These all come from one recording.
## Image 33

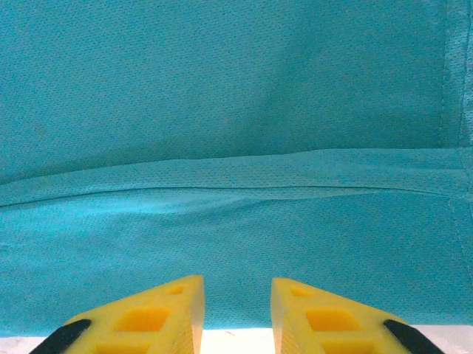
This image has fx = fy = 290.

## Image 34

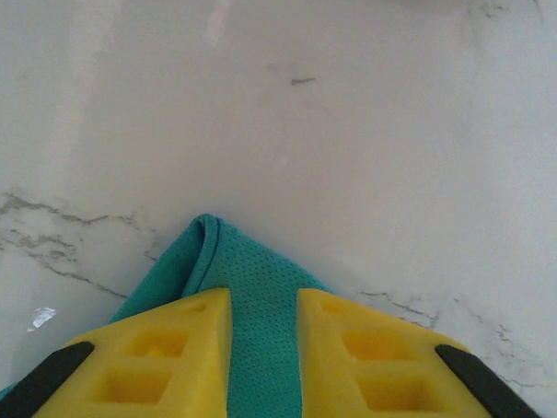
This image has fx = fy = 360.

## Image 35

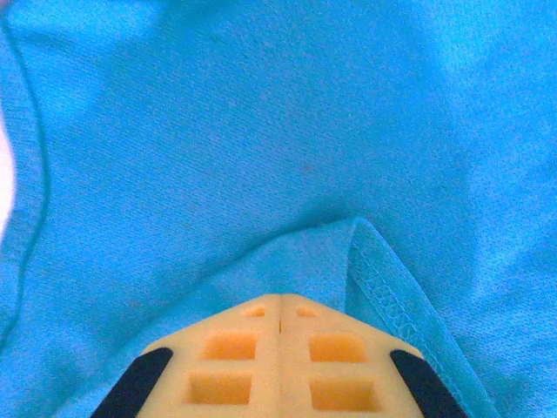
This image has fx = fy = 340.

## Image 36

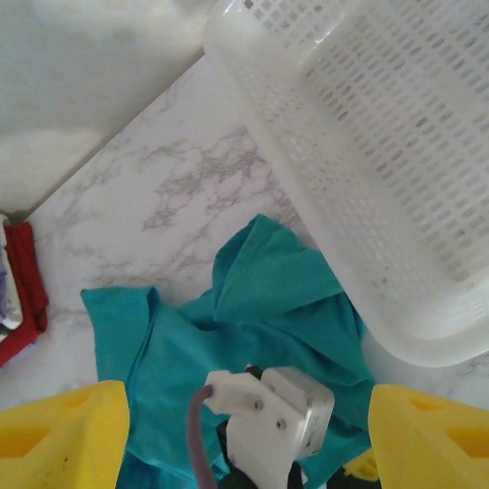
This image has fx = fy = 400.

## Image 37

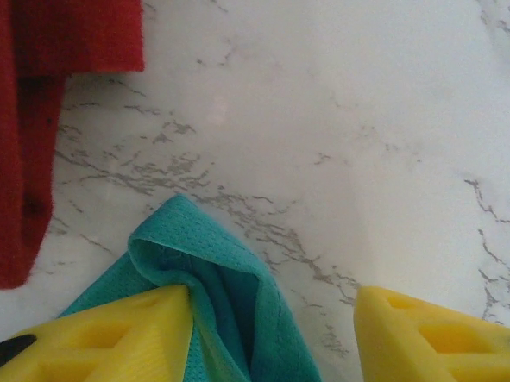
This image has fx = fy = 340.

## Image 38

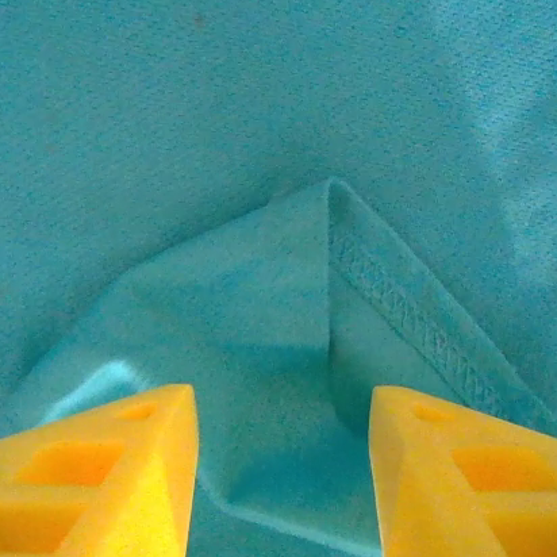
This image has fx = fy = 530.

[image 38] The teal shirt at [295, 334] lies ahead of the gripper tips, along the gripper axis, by 3.3 cm.
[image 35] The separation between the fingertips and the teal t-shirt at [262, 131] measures 5.7 cm.
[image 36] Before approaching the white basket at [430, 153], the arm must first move 14.9 cm to the right and 0.5 cm up.
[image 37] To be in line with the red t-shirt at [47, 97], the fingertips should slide 5.1 cm to the left.
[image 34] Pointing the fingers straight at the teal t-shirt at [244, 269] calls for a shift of 0.5 cm to the left and 1.2 cm up.
